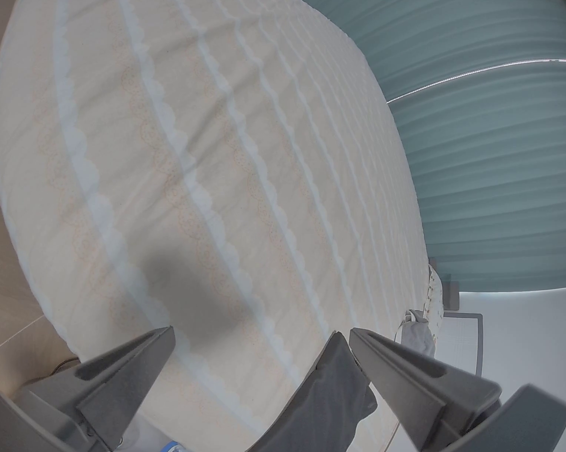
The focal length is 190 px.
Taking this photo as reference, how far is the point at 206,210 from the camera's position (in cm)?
15.2

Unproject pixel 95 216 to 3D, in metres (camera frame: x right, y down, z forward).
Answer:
(-0.123, -0.009, 0.092)

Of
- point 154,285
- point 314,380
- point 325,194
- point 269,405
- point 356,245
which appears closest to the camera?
point 154,285

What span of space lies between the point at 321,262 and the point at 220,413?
0.211 m

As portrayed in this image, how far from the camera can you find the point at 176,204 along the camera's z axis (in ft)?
0.440

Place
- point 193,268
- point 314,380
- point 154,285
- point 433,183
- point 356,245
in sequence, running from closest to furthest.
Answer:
point 154,285 < point 193,268 < point 314,380 < point 356,245 < point 433,183

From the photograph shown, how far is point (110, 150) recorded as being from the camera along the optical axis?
102mm

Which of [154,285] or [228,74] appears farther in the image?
[228,74]

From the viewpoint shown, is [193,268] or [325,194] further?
[325,194]

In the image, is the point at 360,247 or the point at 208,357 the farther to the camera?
the point at 360,247

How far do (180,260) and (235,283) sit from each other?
0.174ft

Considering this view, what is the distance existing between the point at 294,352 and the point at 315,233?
0.501ft

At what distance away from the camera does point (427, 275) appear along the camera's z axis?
44.43 inches

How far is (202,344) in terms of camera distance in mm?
131

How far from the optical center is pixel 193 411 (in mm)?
110

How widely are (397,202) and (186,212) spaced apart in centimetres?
67.7

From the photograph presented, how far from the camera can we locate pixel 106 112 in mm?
98

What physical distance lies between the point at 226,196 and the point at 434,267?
190.6cm

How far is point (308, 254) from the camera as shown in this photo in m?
0.238

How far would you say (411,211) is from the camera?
85.7cm

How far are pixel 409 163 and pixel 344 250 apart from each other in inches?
57.47

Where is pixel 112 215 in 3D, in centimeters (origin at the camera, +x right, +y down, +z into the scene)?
(-11.4, -0.9, 10.0)

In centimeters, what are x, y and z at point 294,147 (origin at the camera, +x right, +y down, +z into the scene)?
(1.6, -10.3, 24.5)
